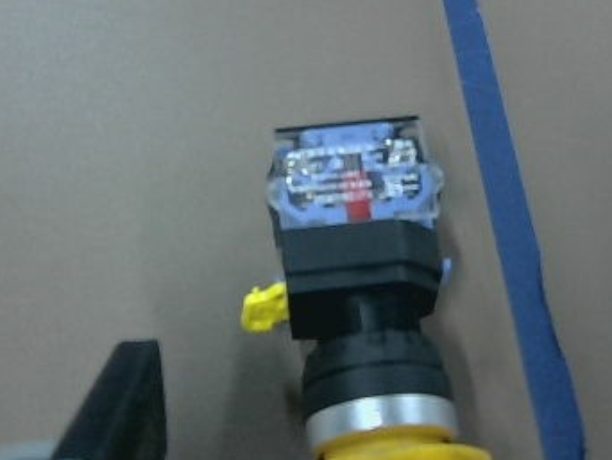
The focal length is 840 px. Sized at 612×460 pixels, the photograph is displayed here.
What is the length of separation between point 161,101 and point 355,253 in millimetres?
79

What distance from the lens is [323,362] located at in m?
0.16

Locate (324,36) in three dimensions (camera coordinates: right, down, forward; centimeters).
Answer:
(0.5, -5.2, 22.3)

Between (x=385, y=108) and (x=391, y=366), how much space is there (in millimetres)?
81

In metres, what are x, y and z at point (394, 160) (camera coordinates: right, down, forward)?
(0.019, -0.015, 0.175)

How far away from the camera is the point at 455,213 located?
20.1cm

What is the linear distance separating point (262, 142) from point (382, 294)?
63 millimetres

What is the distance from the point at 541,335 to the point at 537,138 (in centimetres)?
5.1

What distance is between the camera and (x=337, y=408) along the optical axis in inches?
6.05

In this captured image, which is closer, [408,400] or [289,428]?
[408,400]

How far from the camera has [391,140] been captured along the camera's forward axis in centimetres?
17.6

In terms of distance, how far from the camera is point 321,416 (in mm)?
155

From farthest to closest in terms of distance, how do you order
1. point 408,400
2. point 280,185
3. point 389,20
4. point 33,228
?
point 389,20 > point 33,228 > point 280,185 > point 408,400

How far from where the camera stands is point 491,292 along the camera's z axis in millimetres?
192

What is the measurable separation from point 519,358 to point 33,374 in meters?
0.11

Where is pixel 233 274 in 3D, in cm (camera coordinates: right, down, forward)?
(-1.7, 1.0, 19.6)

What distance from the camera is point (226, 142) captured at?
0.21 m

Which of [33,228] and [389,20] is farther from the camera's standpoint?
[389,20]

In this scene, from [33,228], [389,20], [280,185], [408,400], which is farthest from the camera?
[389,20]

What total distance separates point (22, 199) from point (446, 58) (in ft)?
0.37

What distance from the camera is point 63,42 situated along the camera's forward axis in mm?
224

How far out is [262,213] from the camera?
0.20 m
